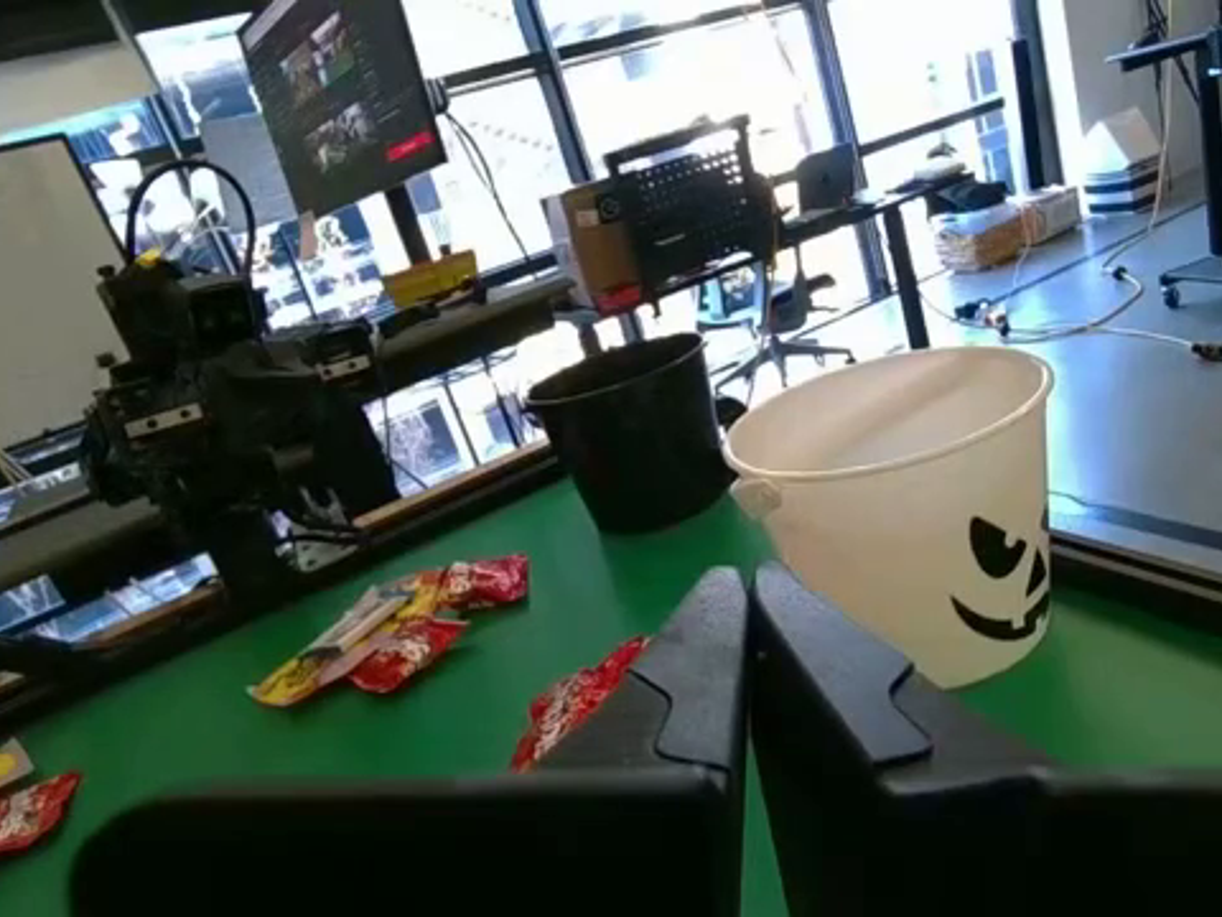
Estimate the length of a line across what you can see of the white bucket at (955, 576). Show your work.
Real size ≈ 12.3 cm
Edge pixels: (751, 515), (1044, 519)
Size in the image = √((1044 − 751)² + (519 − 515)²) = 293 px
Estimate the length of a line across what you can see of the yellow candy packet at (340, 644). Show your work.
Real size ≈ 14.8 cm
Edge pixels: (259, 702), (439, 574)
Size in the image = √((439 − 259)² + (702 − 574)²) = 221 px
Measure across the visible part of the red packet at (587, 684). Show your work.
Real size ≈ 8.6 cm
Edge pixels: (518, 747), (642, 637)
Size in the image = √((642 − 518)² + (747 − 637)²) = 166 px
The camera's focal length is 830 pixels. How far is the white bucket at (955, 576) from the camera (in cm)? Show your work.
Distance from the camera = focal length × real size / size in the image = 830 × 12.3 / 293 = 34.8 cm
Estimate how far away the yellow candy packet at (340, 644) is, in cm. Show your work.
Distance from the camera = focal length × real size / size in the image = 830 × 14.8 / 221 = 55.6 cm
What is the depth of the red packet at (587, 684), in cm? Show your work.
Distance from the camera = focal length × real size / size in the image = 830 × 8.6 / 166 = 43.0 cm
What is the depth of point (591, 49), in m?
3.791
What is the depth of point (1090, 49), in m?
4.650
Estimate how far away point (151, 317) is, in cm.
56.9
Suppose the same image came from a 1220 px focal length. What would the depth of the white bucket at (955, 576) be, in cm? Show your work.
Distance from the camera = focal length × real size / size in the image = 1220 × 12.3 / 293 = 51.2 cm
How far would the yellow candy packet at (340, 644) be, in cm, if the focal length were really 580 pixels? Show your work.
Distance from the camera = focal length × real size / size in the image = 580 × 14.8 / 221 = 38.8 cm
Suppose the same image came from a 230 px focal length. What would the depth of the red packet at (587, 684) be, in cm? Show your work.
Distance from the camera = focal length × real size / size in the image = 230 × 8.6 / 166 = 11.9 cm
